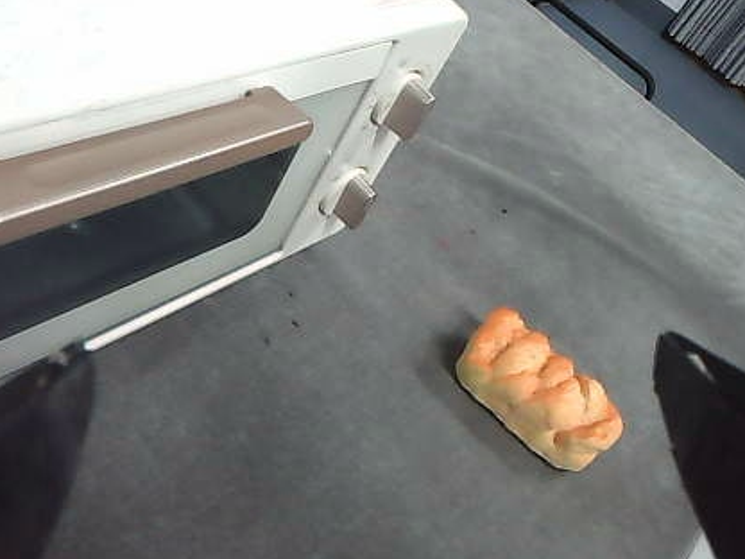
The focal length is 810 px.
[request] Tell me the distance between the white strip @ <265, 262> and the bread @ <556, 407>.
[reply] 7.5 inches.
[request] Find the true width of the bread.
[reply] 2.2 inches.
[request] In the real world, how long is the bread?
[reply] 4.0 inches.
[request] What is the depth value of the bread?
[reply] 18.9 inches.
